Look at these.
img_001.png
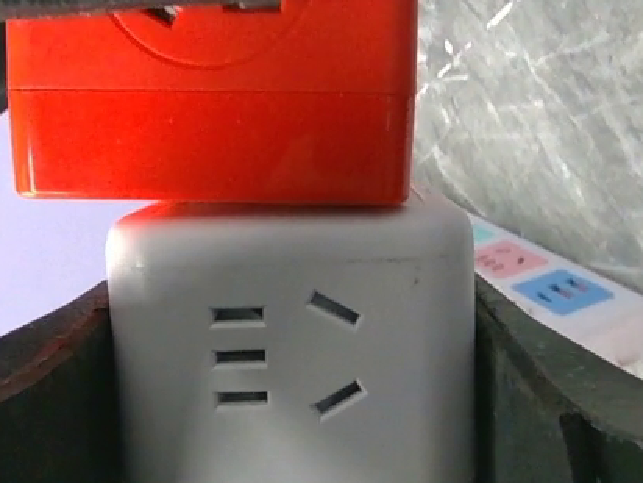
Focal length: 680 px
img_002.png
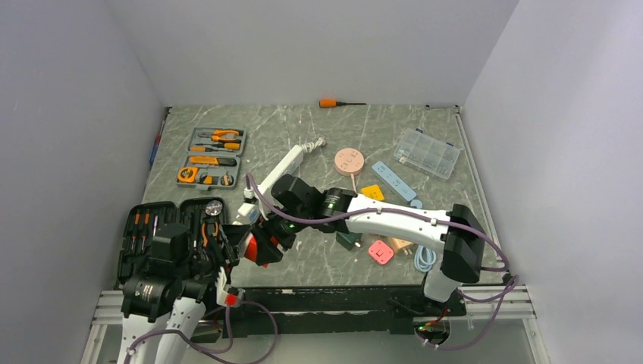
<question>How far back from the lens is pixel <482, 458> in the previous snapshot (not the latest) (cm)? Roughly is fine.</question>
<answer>12</answer>
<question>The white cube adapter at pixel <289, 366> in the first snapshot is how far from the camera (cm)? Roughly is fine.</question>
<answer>10</answer>
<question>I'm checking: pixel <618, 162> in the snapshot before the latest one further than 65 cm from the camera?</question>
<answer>No.</answer>
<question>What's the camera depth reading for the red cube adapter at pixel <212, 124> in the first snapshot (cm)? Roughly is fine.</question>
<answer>9</answer>
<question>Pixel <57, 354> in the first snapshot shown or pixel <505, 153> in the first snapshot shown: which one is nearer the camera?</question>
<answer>pixel <57, 354> in the first snapshot shown</answer>
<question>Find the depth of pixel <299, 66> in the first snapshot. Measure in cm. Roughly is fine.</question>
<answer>9</answer>
